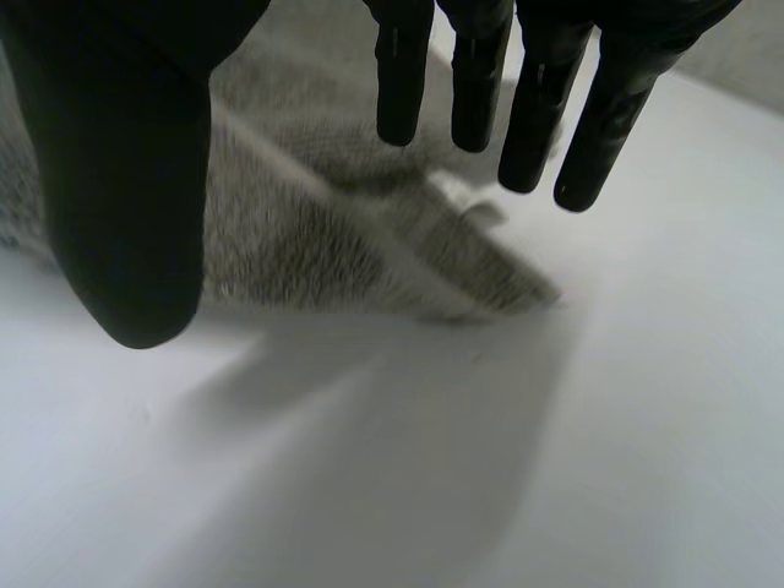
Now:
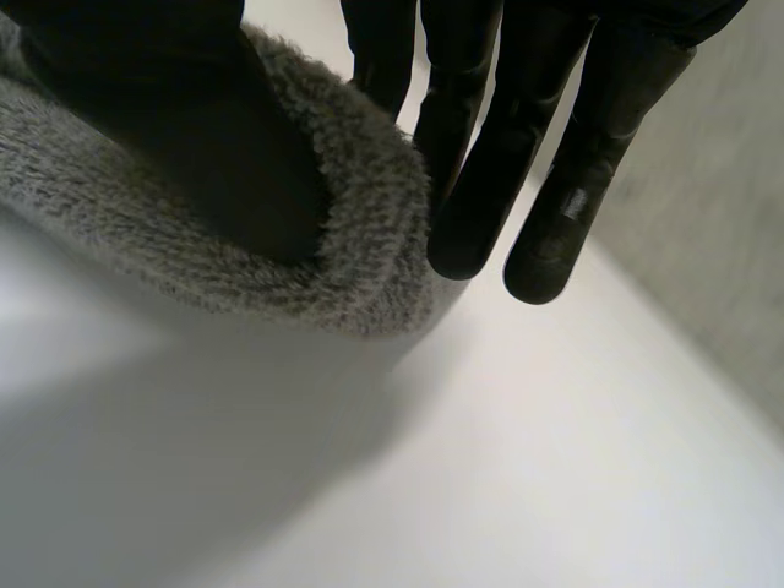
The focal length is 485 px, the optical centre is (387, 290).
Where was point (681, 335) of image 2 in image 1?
[776, 119]
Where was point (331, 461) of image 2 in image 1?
[418, 330]
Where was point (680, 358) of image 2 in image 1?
[778, 143]
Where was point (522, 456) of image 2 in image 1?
[603, 283]
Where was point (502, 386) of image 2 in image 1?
[567, 229]
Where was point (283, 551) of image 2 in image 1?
[397, 404]
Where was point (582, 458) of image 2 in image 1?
[671, 270]
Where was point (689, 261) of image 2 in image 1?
[761, 34]
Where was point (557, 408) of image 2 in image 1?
[633, 232]
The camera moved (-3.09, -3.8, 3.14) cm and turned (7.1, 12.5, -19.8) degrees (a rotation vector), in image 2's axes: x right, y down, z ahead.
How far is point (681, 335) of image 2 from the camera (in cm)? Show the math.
Match in image 1: (776, 119)
Lens distortion: small
Without the rotation = (776, 119) rotated by (-7.1, -12.5, 19.8) degrees = (641, 304)
Disparity in x = 641 - 681 = -40 px
Pixels from centre = 641 - 387 = 254 px
Depth = (focal length × move right - pixels from centre × move ahead) / disparity = (485 × (-3.09) - 254 × 3.14) / (-40) = (-1498.65 - 797.56) / (-40) = -2296.21 / (-40) = 57.4 cm
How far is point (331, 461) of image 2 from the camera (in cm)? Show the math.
Match in image 1: (418, 330)
Lens distortion: small
Without the rotation = (418, 330) rotated by (-7.1, -12.5, 19.8) degrees = (287, 381)
Disparity in y = 381 - 461 = -80 px
Pixels from centre = 381 - 290 = 91 px
Depth = (focal length × move down - pixels from centre × move ahead) / disparity = (485 × (-3.8) - 91 × 3.14) / (-80) = (-1843 - 285.74) / (-80) = -2128.74 / (-80) = 26.6 cm
